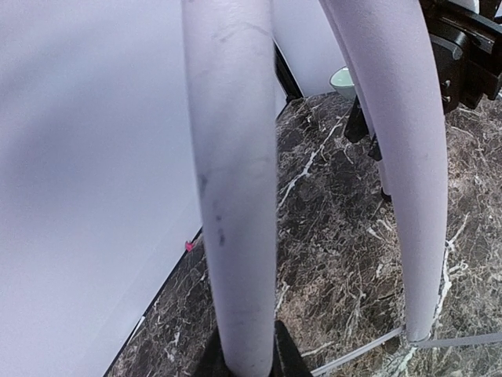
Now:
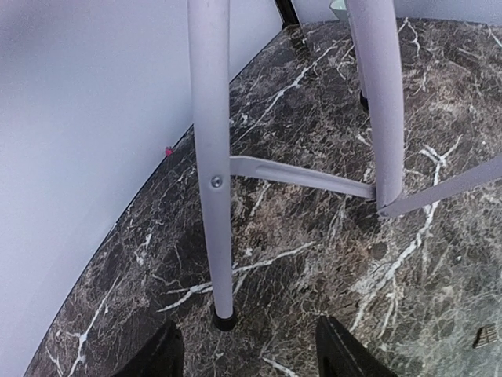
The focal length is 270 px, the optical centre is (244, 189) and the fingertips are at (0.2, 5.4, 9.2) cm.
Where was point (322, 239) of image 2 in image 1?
[340, 338]
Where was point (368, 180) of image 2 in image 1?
[380, 276]
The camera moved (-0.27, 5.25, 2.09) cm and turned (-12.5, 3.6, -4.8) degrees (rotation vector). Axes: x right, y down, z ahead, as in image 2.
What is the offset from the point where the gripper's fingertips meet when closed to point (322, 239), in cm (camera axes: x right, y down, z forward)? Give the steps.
Same point in image 1: (340, 338)
Lens distortion: too large to triangulate
Estimated depth ≈ 22.5 cm
Right of the camera ≈ 6.8 cm
Down from the camera ≈ 4.3 cm
Offset = (right, down, depth) − fingertips = (6.8, 4.3, 22.5) − (0.2, 5.4, 9.2) = (6.6, -1.1, 13.3) cm
Between the fingers? no
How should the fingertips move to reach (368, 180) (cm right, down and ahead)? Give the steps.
Same point in image 1: (380, 276)
Lens distortion: too large to triangulate
Estimated depth ≈ 23.9 cm
Right of the camera ≈ 11.8 cm
Down from the camera ≈ -0.9 cm
Offset = (right, down, depth) − fingertips = (11.8, -0.9, 23.9) − (0.2, 5.4, 9.2) = (11.6, -6.3, 14.7) cm
Between the fingers? no
